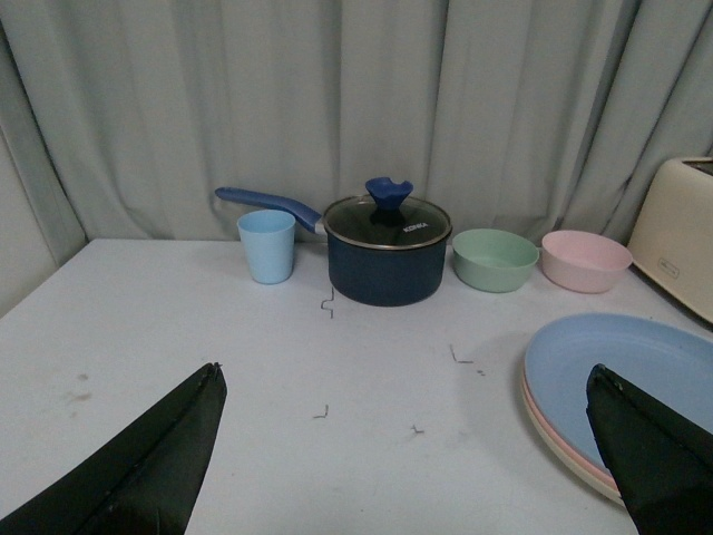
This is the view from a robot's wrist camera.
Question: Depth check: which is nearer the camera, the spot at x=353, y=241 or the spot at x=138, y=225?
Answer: The spot at x=353, y=241

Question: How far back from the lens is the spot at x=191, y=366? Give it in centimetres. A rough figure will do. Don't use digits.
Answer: Forty-eight centimetres

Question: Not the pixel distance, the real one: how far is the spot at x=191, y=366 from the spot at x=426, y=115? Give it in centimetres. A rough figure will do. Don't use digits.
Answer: Forty-two centimetres

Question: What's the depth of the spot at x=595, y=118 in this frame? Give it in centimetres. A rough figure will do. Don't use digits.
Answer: Sixty centimetres

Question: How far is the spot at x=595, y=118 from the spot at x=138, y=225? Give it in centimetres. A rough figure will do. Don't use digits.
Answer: Sixty-nine centimetres

